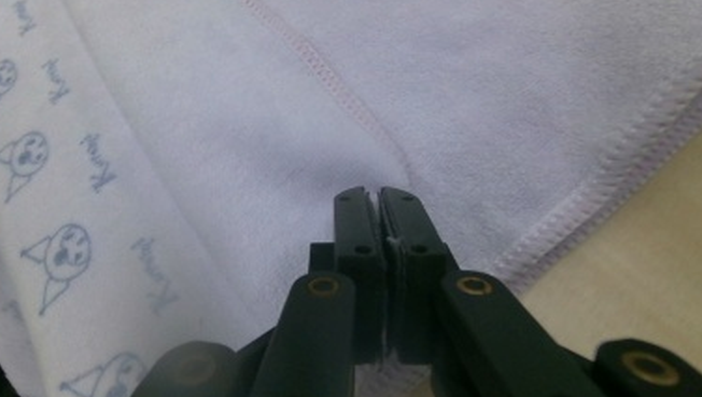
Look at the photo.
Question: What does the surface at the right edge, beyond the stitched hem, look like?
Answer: Smooth, light tan, like pale wood.

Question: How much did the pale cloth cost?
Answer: Can't tell from the photo.

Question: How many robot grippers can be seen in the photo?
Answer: There is one gripper.

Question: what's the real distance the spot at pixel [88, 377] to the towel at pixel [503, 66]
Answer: 15.5 centimeters or so.

